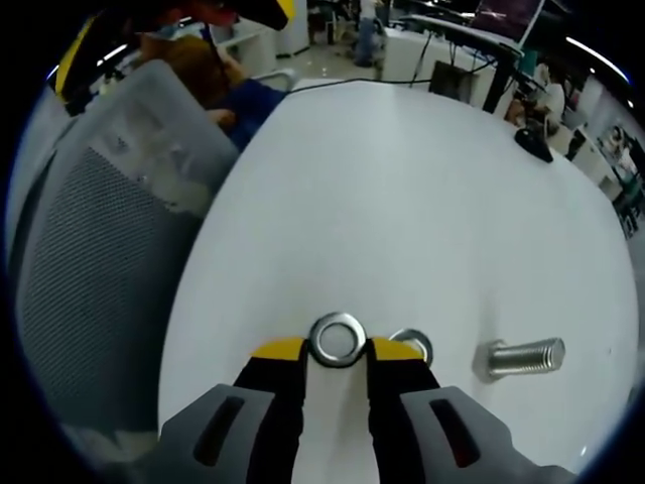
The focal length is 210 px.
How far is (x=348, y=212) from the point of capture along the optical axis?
16.1cm

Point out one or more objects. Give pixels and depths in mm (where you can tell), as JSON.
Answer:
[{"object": "washer", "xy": [338, 338], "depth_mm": 119}, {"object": "grey mesh chair", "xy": [102, 232]}]

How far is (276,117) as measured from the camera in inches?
9.34

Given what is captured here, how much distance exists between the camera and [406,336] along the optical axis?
0.118 metres

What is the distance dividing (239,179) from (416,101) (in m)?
0.291

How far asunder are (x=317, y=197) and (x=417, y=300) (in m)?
0.109

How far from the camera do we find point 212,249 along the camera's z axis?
0.150 m

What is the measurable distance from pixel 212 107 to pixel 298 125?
1.807 ft

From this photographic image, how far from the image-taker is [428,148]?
0.201 meters

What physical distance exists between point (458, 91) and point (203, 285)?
6.920 ft

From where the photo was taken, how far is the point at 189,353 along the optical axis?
112mm

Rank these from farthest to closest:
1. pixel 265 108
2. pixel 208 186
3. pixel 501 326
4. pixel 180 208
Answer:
pixel 265 108, pixel 208 186, pixel 180 208, pixel 501 326

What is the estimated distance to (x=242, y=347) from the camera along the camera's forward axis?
116 millimetres

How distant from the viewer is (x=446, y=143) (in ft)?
0.682

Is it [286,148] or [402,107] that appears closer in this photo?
[286,148]

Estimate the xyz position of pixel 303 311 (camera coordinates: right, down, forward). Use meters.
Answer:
(-0.016, 0.041, 0.128)

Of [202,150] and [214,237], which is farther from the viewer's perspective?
[202,150]

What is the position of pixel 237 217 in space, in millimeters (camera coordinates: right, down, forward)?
(-76, -22, 163)
